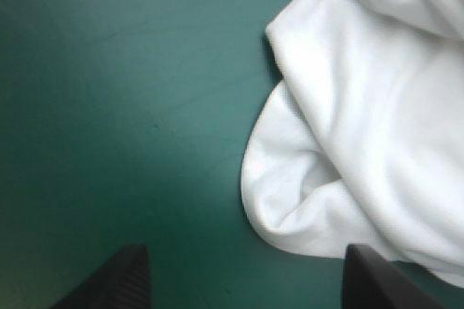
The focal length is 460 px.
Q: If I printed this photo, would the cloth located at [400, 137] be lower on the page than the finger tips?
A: No.
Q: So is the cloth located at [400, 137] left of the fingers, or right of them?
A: right
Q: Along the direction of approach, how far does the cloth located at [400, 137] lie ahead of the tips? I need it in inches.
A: Estimated 3.7 inches.
